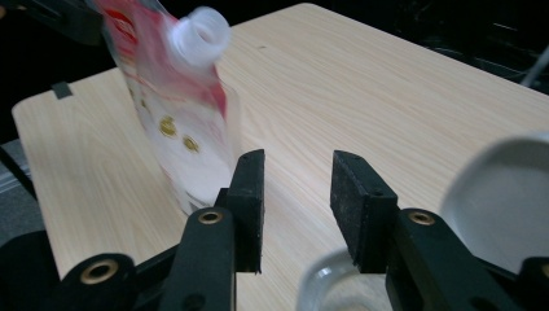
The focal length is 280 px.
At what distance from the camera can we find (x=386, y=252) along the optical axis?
7.7 cm

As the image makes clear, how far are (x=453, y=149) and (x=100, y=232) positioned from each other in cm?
39.2

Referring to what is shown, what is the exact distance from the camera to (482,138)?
1.121ft

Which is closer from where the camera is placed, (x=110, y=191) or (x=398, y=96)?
(x=110, y=191)

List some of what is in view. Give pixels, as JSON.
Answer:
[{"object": "stiff white spout", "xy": [201, 33]}]

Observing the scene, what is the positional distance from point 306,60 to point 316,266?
34.2cm

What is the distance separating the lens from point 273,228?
0.879ft

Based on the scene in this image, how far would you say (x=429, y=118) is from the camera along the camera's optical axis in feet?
1.205

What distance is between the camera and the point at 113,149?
0.340 metres

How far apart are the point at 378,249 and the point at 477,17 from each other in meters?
1.919

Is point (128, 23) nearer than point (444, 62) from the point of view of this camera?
Yes

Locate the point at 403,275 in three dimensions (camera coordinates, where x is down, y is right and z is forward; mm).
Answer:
(30, 32, 69)

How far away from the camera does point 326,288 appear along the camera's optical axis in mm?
230

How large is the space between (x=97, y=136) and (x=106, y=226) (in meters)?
0.140

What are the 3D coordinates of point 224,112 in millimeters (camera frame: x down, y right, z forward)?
(-23, -27, 152)

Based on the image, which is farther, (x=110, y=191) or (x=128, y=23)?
(x=110, y=191)

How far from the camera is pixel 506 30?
5.287 ft

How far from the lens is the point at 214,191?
202 millimetres
